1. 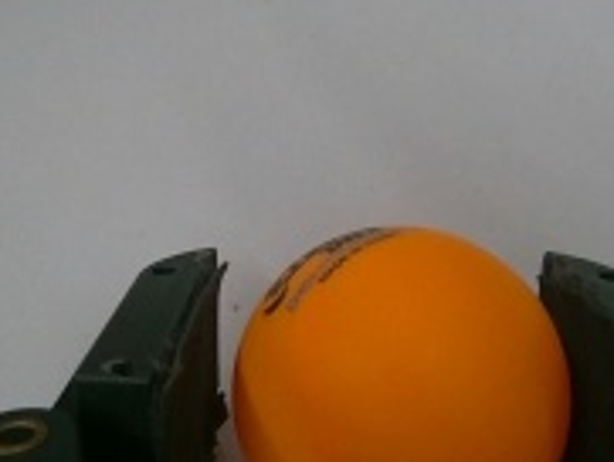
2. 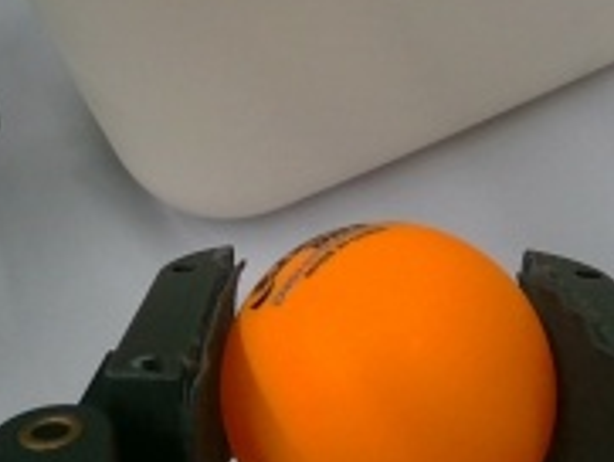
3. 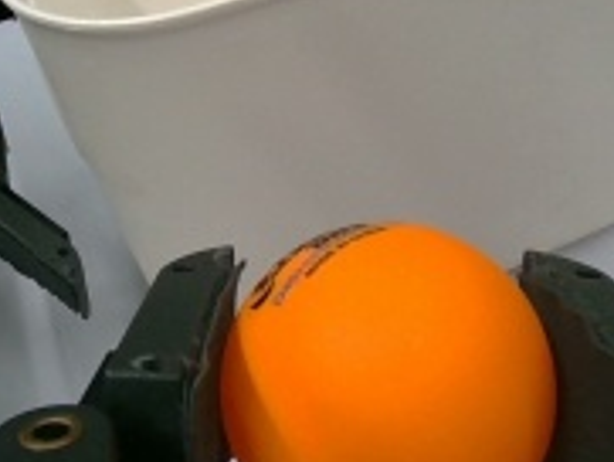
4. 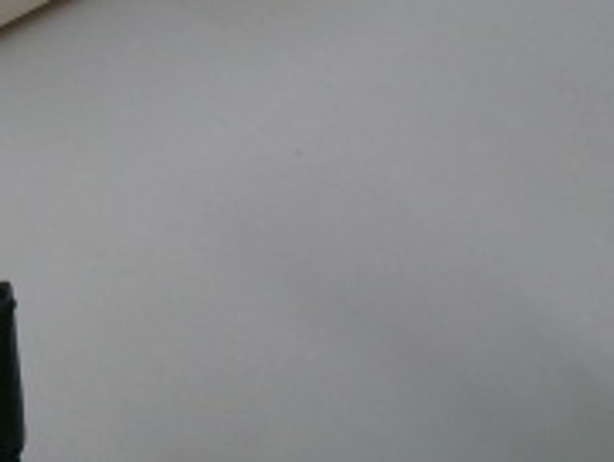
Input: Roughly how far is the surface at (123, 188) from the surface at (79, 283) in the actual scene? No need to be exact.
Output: Approx. 4 cm
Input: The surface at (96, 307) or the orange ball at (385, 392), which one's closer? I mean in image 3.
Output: The orange ball at (385, 392)
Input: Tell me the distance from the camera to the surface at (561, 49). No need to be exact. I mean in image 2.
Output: Approx. 19 cm
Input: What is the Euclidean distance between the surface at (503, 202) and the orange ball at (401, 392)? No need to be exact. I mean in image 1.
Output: Approx. 7 cm
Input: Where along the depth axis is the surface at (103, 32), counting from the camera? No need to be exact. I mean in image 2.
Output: Approx. 14 cm
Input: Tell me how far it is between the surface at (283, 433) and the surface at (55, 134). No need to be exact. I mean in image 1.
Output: Approx. 9 cm
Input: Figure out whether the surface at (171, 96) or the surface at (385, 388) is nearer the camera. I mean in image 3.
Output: The surface at (385, 388)
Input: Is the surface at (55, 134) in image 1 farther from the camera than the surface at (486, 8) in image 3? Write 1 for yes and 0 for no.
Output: 0
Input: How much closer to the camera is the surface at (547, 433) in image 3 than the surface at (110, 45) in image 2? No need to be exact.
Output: 6 cm
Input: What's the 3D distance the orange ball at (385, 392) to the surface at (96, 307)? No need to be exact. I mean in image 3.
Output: Approx. 23 cm
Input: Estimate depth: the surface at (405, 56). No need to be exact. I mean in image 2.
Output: Approx. 17 cm
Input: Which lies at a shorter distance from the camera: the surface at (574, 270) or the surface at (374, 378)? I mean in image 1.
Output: The surface at (374, 378)
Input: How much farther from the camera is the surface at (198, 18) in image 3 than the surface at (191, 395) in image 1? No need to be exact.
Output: 6 cm
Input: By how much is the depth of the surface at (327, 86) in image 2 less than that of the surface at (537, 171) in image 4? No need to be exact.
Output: 5 cm
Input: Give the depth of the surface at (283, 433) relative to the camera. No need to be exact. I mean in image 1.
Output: Approx. 7 cm
